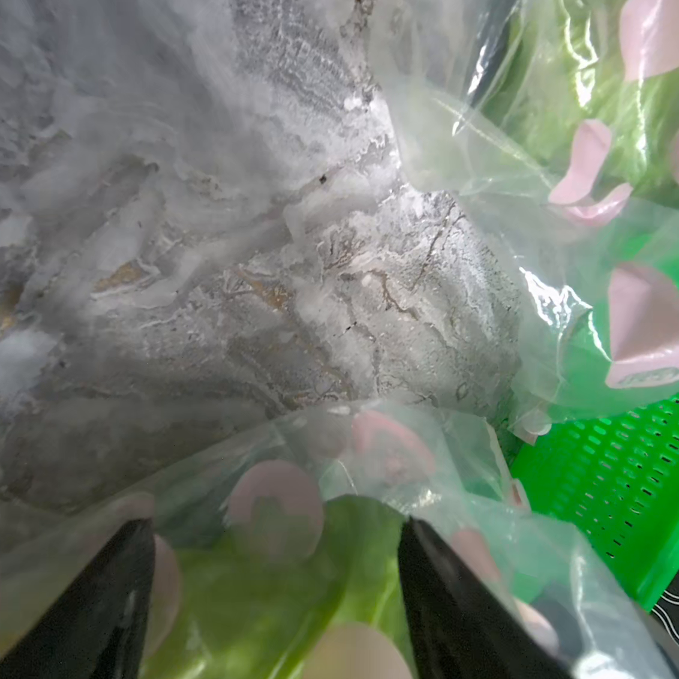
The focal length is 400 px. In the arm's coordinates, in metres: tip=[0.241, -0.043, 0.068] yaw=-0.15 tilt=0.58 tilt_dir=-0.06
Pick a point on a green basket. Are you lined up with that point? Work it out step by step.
Green basket: pixel (634, 476)
Where the gripper would land: (187, 410)
Gap right in the image ≈ 0.250 m
Gap up in the image ≈ -0.101 m
Image right, in the arm's axes = (cos(yaw), sin(yaw)) = (cos(-0.15), sin(-0.15)) = (0.989, -0.149)
Image up, in the arm's axes = (-sin(yaw), cos(yaw)) = (0.149, 0.989)
Move = gap right · image right + gap up · image up = 0.250 · (0.989, -0.149) + (-0.101) · (0.149, 0.989) = (0.232, -0.137) m
New position = tip + move = (0.241, -0.043) + (0.232, -0.137) = (0.473, -0.180) m
Length of the move = √(0.232² + (-0.137)²) = 0.269 m
Lined up (within 0.02 m)? 0.269 ≥ 0.02, so no
